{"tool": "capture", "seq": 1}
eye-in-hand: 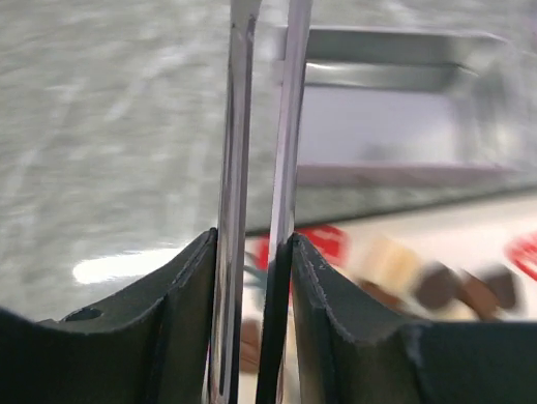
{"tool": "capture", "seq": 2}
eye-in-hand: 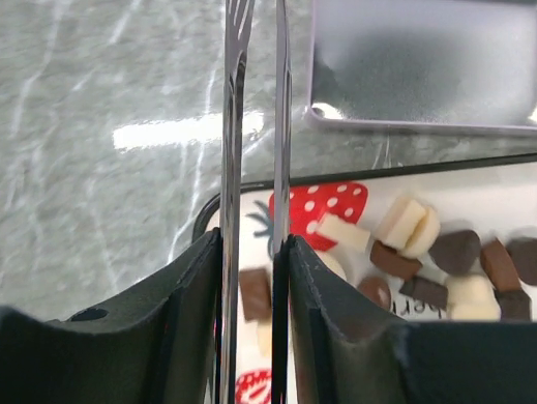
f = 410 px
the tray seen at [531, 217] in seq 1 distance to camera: 33.4 cm
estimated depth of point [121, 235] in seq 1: 31.7 cm
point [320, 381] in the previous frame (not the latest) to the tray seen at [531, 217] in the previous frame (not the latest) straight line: 34.1 cm
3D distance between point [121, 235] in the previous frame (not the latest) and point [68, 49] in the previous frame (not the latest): 17.6 cm
